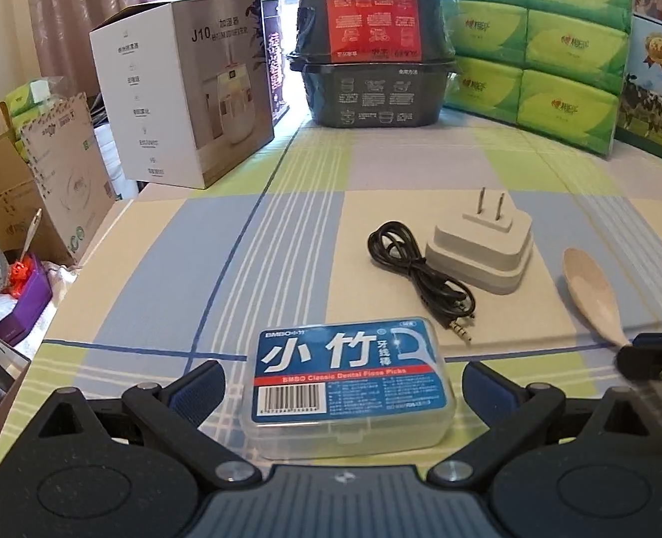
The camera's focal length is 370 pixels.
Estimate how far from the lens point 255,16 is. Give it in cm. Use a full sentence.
In camera coordinates, point 255,16 has a depth of 31.8 centimetres.
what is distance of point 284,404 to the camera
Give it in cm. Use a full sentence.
Looking through the camera, point 284,404 is about 13.6 centimetres away.
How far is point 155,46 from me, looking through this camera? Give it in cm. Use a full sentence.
The estimated depth of point 155,46 from the camera is 25.1 centimetres.
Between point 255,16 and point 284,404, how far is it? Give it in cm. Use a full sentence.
Going straight from point 284,404 to point 255,16 covers 36.9 centimetres.
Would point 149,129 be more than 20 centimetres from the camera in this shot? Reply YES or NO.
YES
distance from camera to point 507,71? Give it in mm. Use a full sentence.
In this image, the depth of point 507,71 is roughly 394 millimetres.
